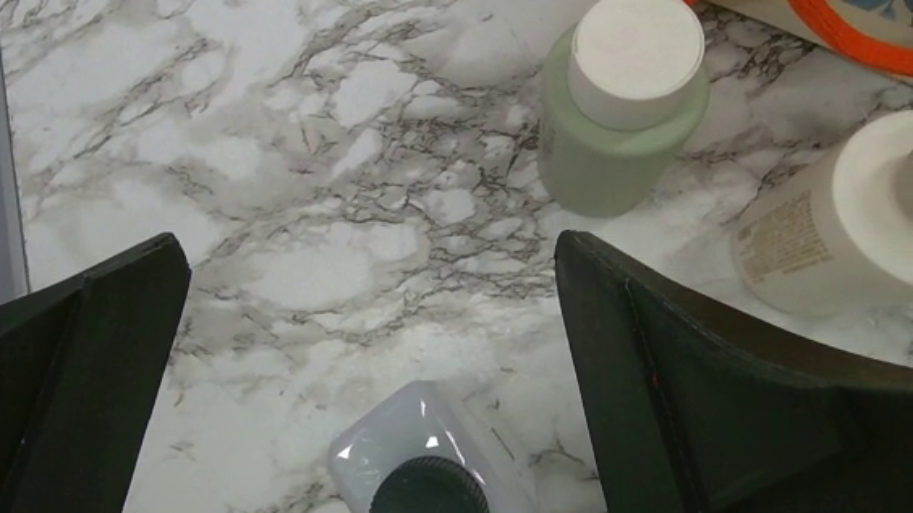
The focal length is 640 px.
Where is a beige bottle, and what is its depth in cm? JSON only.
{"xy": [824, 243], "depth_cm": 24.8}
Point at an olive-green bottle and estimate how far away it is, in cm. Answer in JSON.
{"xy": [627, 86], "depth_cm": 23.3}
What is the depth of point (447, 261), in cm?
38.4
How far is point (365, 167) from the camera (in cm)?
41.1
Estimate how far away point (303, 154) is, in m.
0.421
